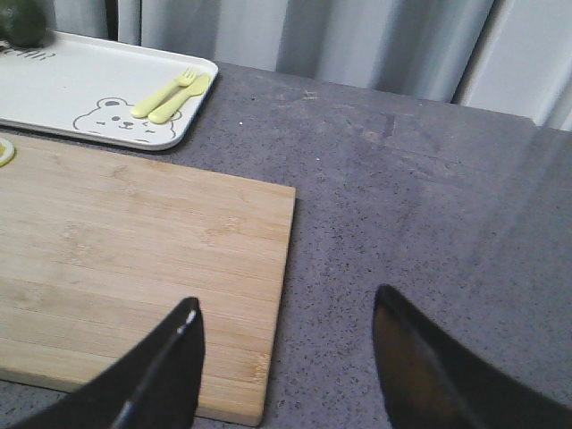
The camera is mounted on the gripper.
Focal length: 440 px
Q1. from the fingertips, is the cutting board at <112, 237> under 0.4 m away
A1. Yes

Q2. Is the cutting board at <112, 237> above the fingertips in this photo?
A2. Yes

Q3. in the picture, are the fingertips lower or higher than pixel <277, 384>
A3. Higher

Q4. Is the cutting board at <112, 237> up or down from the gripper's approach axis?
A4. Down

